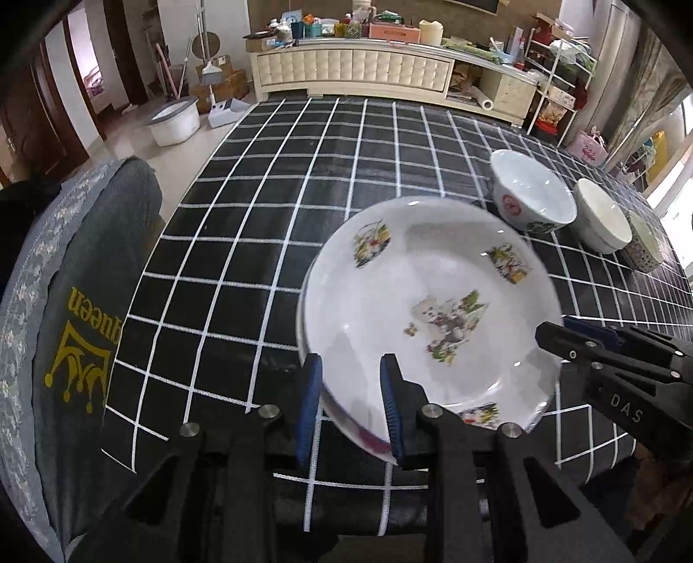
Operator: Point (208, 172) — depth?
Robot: ~28.0 cm
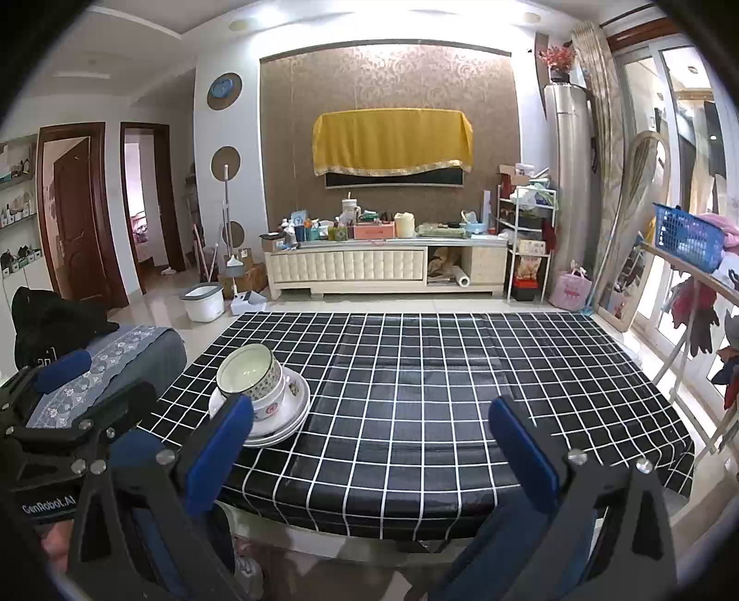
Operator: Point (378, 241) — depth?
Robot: ~178.9 cm
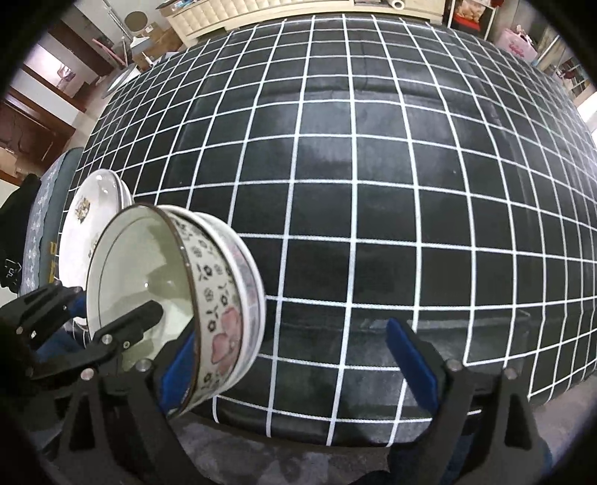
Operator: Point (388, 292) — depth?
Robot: ~15.4 cm
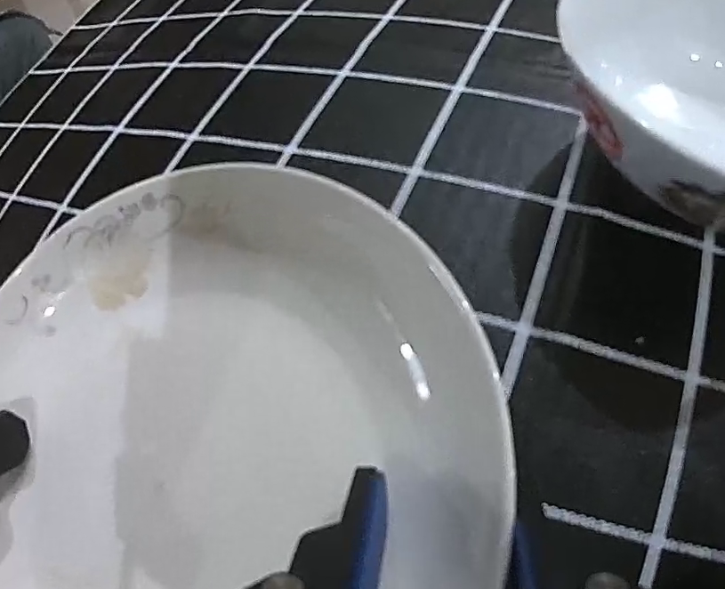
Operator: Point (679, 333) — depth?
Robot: ~13.5 cm
